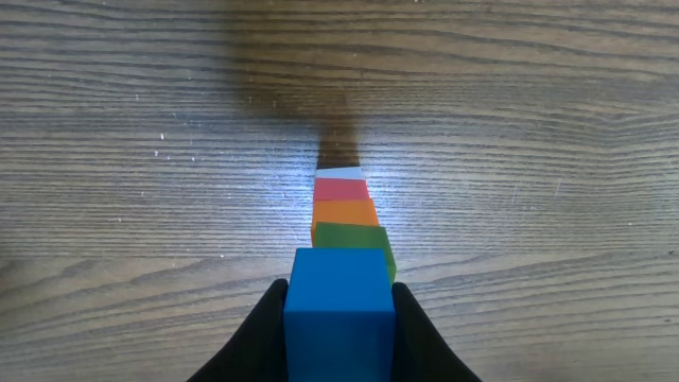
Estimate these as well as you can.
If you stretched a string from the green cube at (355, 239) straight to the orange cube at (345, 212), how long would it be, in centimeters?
Around 2.2cm, point to point.
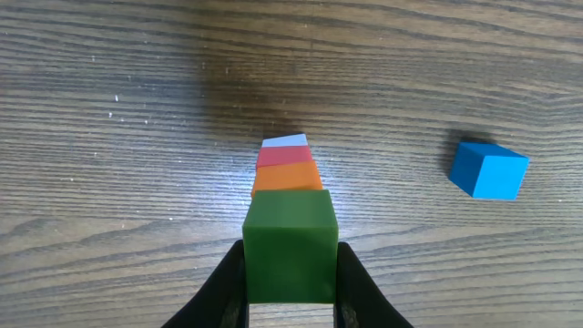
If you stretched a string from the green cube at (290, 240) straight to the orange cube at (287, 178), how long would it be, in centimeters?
Around 3.8cm, point to point.
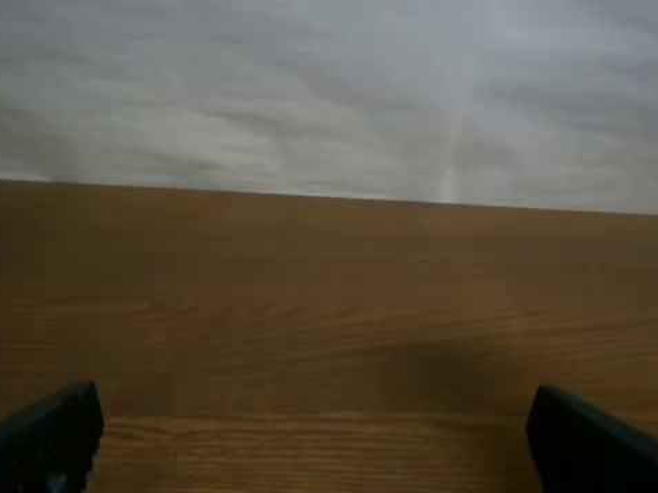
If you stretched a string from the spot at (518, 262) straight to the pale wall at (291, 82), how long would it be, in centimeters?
Around 36.0cm, point to point.
